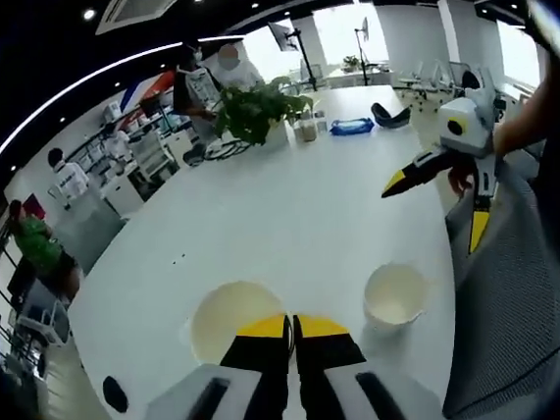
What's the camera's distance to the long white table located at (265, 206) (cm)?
The depth is 55.0 cm.
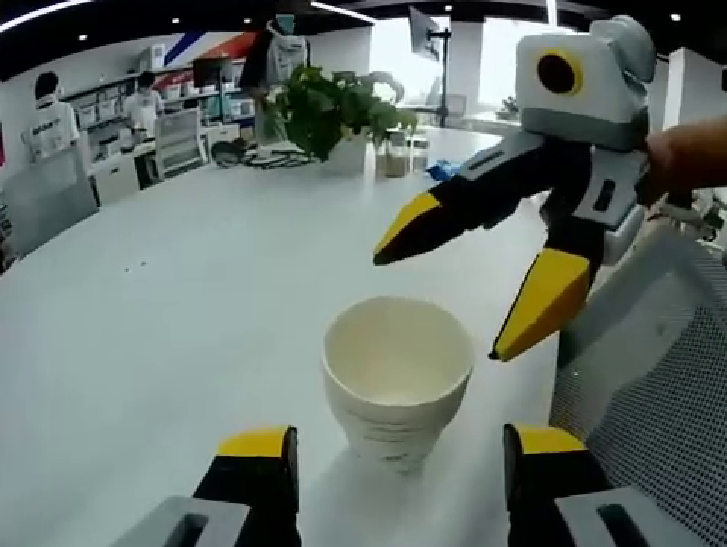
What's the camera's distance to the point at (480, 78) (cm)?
The depth is 448.3 cm.
